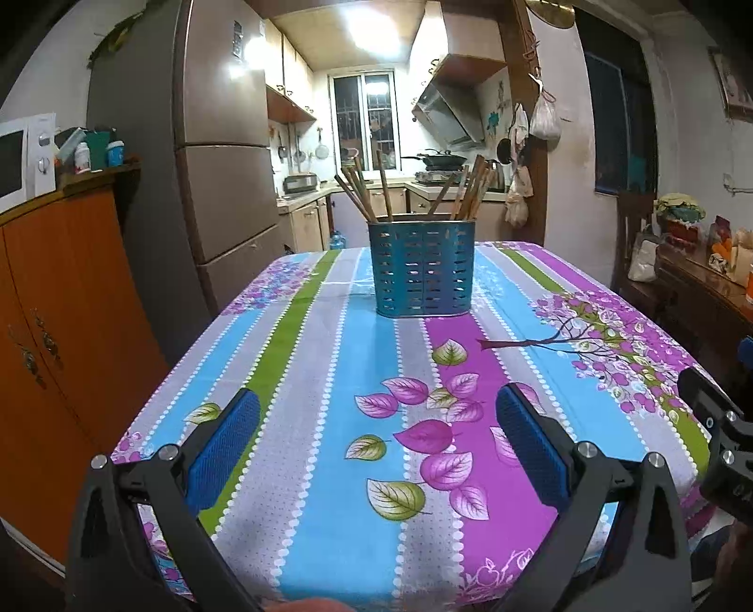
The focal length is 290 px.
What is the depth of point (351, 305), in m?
0.467
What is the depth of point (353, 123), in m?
2.917
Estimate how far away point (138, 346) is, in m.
0.642
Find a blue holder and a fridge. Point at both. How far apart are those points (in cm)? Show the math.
Blue holder: at (422, 262), depth ≈ 38.3 cm
Fridge: at (187, 141), depth ≈ 54.1 cm
Offset across the image ≈ 68.5 cm
Depth offset = 54.1 - 38.3 = 15.8 cm
Straight-line distance = √(offset across the image² + depth offset²) = √(68.5² + 15.8²) = 70.3 cm
